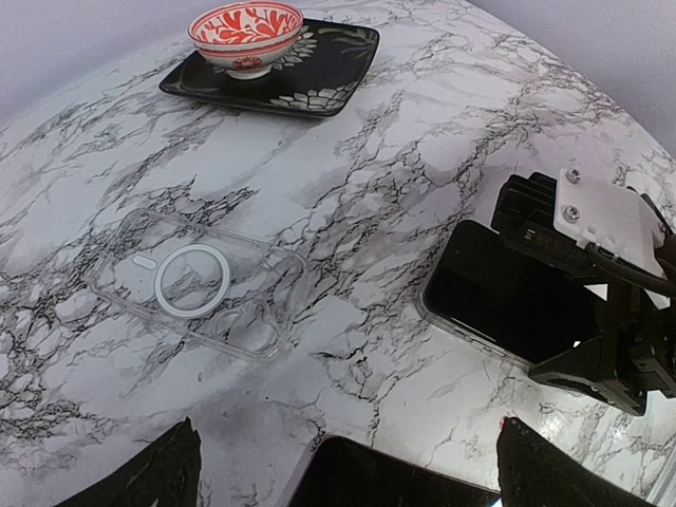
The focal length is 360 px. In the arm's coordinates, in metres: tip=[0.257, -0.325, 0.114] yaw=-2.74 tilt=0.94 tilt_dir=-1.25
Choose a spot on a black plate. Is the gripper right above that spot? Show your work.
Black plate: pixel (315, 78)
Spot straight below the gripper: (331, 444)
Gap right in the image ≈ -0.018 m
Gap up in the image ≈ 0.325 m
Image right, in the arm's axes = (cos(yaw), sin(yaw)) = (cos(-2.74), sin(-2.74)) = (-0.920, -0.391)
Image up, in the arm's axes = (-sin(yaw), cos(yaw)) = (0.391, -0.920)
Move = gap right × image right + gap up × image up = -0.018 × (-0.920, -0.391) + 0.325 × (0.391, -0.920) = (0.144, -0.292) m
Target = tip + move = (0.257, -0.325) + (0.144, -0.292) = (0.401, -0.617) m
Length of the move = √(0.144² + (-0.292)²) = 0.326 m
Lined up (within 0.02 m)? 0.326 ≥ 0.02, so no
